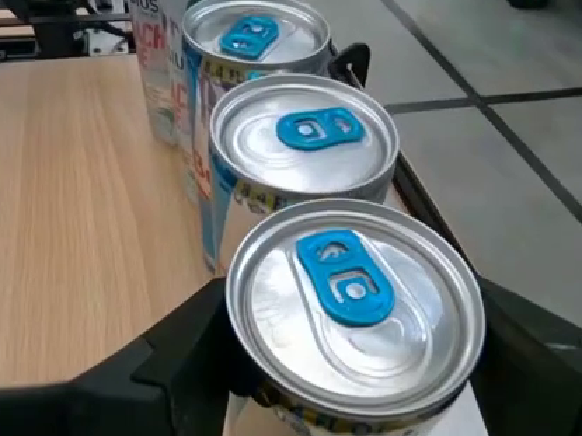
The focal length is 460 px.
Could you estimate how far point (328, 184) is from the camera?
0.11 metres

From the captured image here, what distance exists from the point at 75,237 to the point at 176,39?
0.14 metres

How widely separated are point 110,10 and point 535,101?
7.042ft

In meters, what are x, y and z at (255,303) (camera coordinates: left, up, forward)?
(0.007, -0.017, 0.087)

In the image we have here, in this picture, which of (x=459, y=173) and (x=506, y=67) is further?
(x=506, y=67)

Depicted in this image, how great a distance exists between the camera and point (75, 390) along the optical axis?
0.140 feet

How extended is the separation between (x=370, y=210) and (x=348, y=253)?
0.55 inches

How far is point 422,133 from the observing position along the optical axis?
1.94 metres

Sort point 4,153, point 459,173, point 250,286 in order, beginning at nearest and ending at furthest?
point 250,286
point 4,153
point 459,173

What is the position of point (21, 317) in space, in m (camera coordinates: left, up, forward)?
(0.138, -0.051, 0.233)

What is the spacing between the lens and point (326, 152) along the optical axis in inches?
4.69

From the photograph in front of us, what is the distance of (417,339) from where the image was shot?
0.276 ft

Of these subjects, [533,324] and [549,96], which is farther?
[549,96]

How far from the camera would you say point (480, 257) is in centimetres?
151.1

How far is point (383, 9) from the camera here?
2726mm

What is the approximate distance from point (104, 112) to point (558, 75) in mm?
2662

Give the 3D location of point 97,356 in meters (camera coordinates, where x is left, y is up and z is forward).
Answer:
(0.095, -0.069, 0.224)

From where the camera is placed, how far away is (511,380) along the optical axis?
0.08 meters

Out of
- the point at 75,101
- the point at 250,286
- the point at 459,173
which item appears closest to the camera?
the point at 250,286

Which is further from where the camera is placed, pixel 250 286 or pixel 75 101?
pixel 75 101

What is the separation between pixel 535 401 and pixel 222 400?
0.191 ft

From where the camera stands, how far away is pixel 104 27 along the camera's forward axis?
619mm

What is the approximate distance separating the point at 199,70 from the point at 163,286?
0.14m
